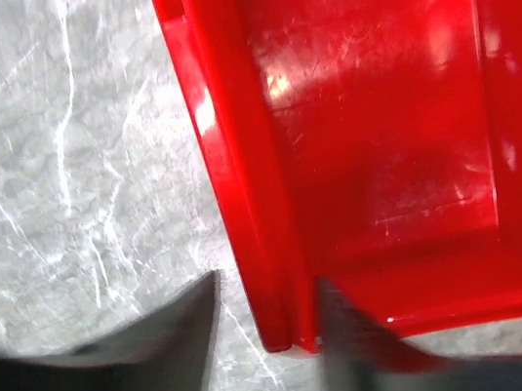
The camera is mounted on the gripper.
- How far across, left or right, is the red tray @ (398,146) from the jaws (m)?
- right by 0.060 m
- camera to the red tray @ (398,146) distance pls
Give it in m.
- about 0.178 m
